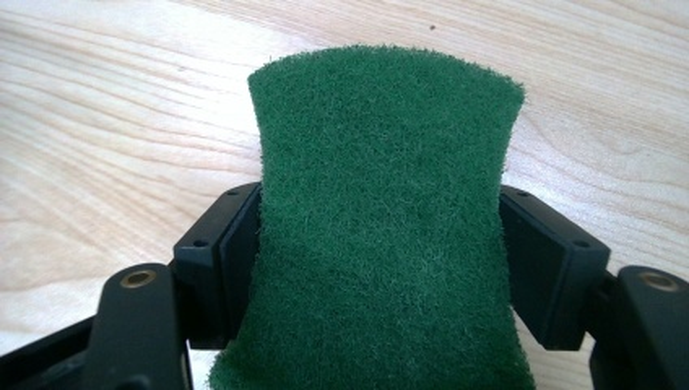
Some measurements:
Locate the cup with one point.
I can't spot any cup.

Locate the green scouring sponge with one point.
382,147

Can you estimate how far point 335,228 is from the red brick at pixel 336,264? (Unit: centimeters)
This photo doesn't show any red brick.

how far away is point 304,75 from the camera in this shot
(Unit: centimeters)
Roughly 8.0 centimeters from the viewpoint.

